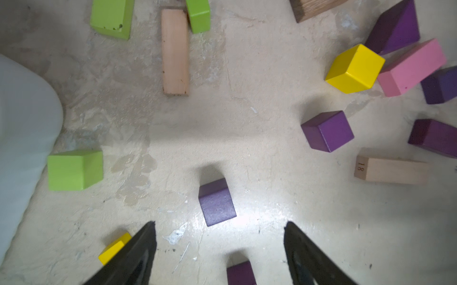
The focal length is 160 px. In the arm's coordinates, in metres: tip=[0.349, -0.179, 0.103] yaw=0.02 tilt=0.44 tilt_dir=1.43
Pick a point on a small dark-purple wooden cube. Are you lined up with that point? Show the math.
Small dark-purple wooden cube: pixel (217, 202)
Where the gripper would land: (216, 192)
Error right in the image ~ 0.001 m
Error up in the image ~ -0.009 m
Image right, in the arm's axes = (cos(yaw), sin(yaw)) = (cos(0.02), sin(0.02)) = (1.000, 0.020)
Image up, in the arm's axes = (-sin(yaw), cos(yaw)) = (-0.020, 1.000)
Move = error right * image right + error up * image up = 0.001 * (1.000, 0.020) + (-0.009) * (-0.020, 1.000) = (0.001, -0.009) m
Goal = tip + move = (0.349, -0.179) + (0.001, -0.009) = (0.350, -0.188) m
Distance to move = sqrt(0.001**2 + (-0.009)**2) = 0.009 m
Lined up (within 0.02 m)? 0.009 < 0.02, so yes
